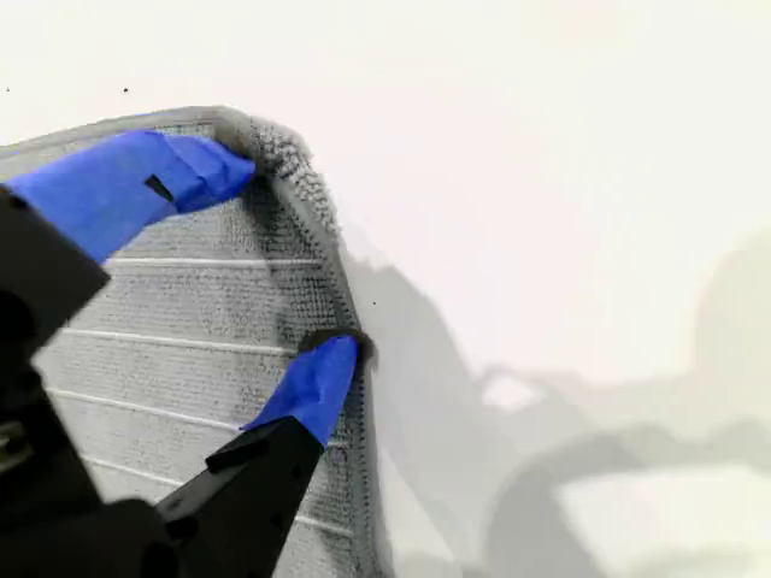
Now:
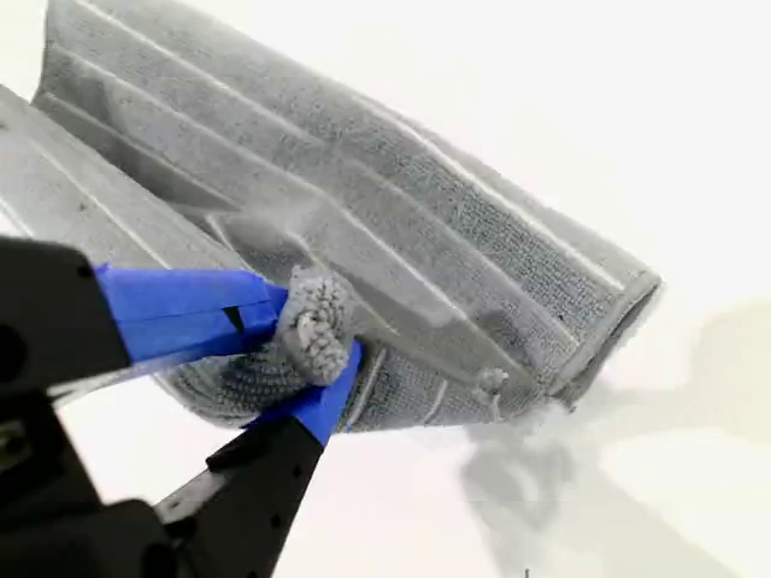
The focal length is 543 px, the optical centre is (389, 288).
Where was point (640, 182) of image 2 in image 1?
out of view
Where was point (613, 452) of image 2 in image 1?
out of view
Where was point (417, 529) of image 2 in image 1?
out of view
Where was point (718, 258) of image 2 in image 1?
out of view
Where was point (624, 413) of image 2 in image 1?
out of view
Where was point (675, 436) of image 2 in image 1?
out of view
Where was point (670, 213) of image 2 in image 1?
out of view
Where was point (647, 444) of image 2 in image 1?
out of view
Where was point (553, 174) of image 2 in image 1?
out of view
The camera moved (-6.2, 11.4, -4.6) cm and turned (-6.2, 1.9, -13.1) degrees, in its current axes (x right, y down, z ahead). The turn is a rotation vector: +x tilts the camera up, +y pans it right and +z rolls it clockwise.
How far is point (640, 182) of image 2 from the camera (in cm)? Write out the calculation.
In image 1: out of view, so can't triangulate
Depth by eye ≈ 19.2 cm
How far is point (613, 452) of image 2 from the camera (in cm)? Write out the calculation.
In image 1: out of view, so can't triangulate
Depth by eye ≈ 21.7 cm
